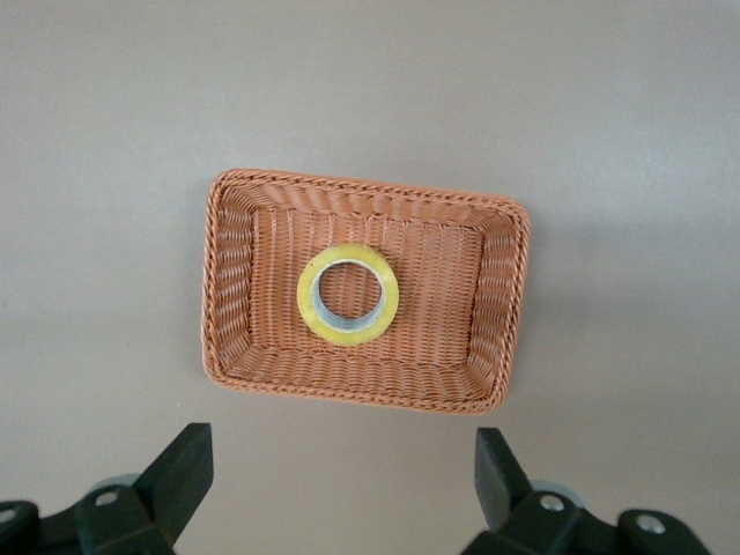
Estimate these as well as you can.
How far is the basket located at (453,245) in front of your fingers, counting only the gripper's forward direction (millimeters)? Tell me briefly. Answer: Looks like 377 mm.
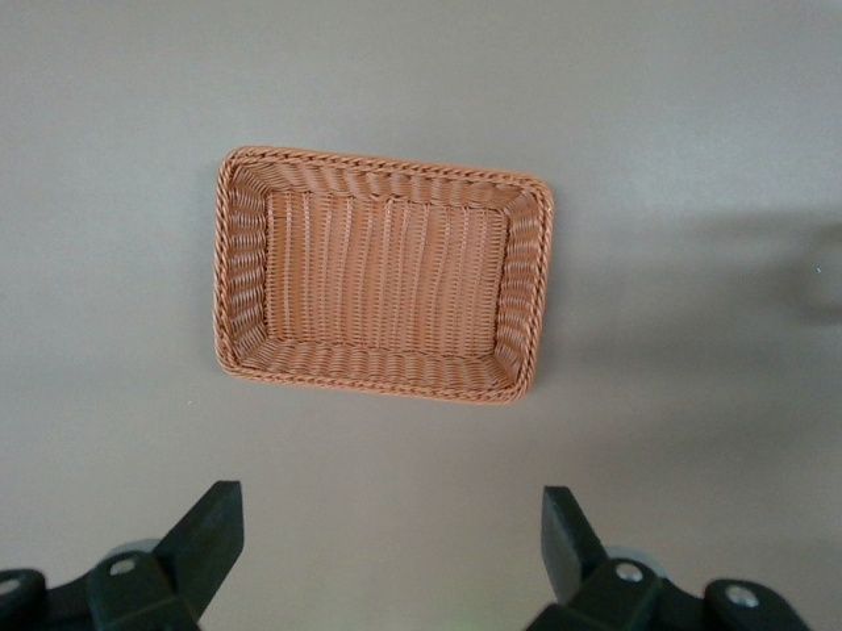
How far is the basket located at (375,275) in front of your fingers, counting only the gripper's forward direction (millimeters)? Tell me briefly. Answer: Looks like 434 mm.
